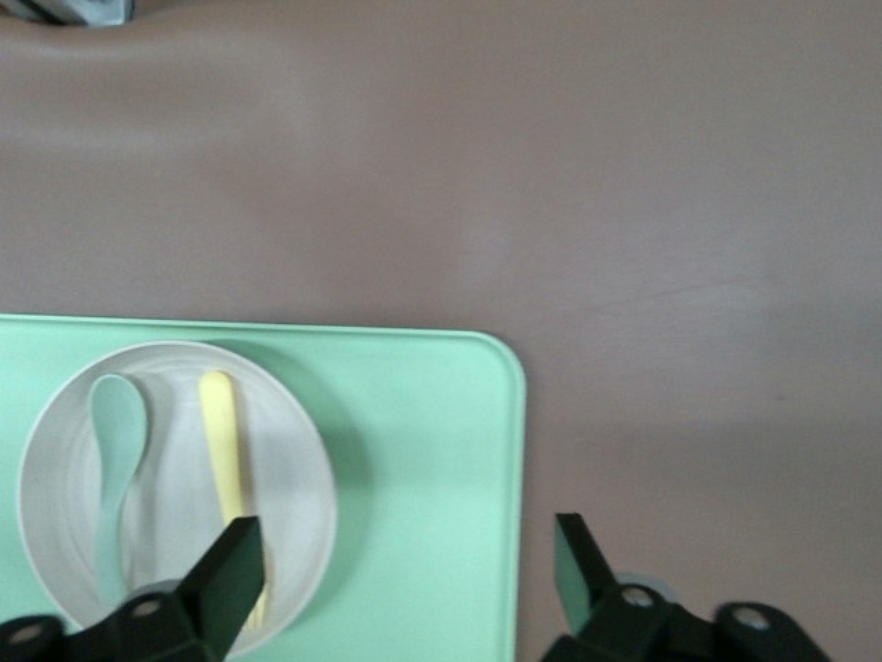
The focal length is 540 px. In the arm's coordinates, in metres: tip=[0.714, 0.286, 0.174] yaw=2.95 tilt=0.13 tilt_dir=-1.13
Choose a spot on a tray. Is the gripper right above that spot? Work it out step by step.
Tray: at (414, 457)
Spot straight below the gripper: (446, 426)
Offset right in the image ≈ -0.021 m
Offset up in the image ≈ -0.018 m
Image right, in the arm's axes = (cos(yaw), sin(yaw)) = (cos(2.95), sin(2.95)) = (-0.982, 0.190)
Image up, in the arm's axes = (-sin(yaw), cos(yaw)) = (-0.190, -0.982)
Move = offset right × image right + offset up × image up = -0.021 × (-0.982, 0.190) + (-0.018) × (-0.190, -0.982) = (0.024, 0.014) m
New position = tip + move = (0.714, 0.286) + (0.024, 0.014) = (0.738, 0.300) m
Length of the move = √(0.024² + 0.014²) = 0.028 m
Lined up (within 0.02 m)? 0.028 ≥ 0.02, so no
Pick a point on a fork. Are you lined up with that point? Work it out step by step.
Fork: at (222, 429)
Spot straight below the gripper: (446, 426)
Offset right in the image ≈ -0.140 m
Offset up in the image ≈ 0.000 m
Image right, in the arm's axes = (cos(yaw), sin(yaw)) = (cos(2.95), sin(2.95)) = (-0.982, 0.190)
Image up, in the arm's axes = (-sin(yaw), cos(yaw)) = (-0.190, -0.982)
Move = offset right × image right + offset up × image up = -0.140 × (-0.982, 0.190) + 0.000 × (-0.190, -0.982) = (0.137, -0.027) m
New position = tip + move = (0.714, 0.286) + (0.137, -0.027) = (0.851, 0.259) m
Length of the move = √(0.137² + (-0.027)²) = 0.140 m
Lined up (within 0.02 m)? 0.140 ≥ 0.02, so no
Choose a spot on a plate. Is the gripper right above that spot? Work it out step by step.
Plate: at (171, 476)
Spot straight below the gripper: (446, 426)
Offset right in the image ≈ -0.178 m
Offset up in the image ≈ -0.031 m
Image right, in the arm's axes = (cos(yaw), sin(yaw)) = (cos(2.95), sin(2.95)) = (-0.982, 0.190)
Image up, in the arm's axes = (-sin(yaw), cos(yaw)) = (-0.190, -0.982)
Move = offset right × image right + offset up × image up = -0.178 × (-0.982, 0.190) + (-0.031) × (-0.190, -0.982) = (0.181, -0.003) m
New position = tip + move = (0.714, 0.286) + (0.181, -0.003) = (0.895, 0.283) m
Length of the move = √(0.181² + (-0.003)²) = 0.181 m
Lined up (within 0.02 m)? 0.181 ≥ 0.02, so no
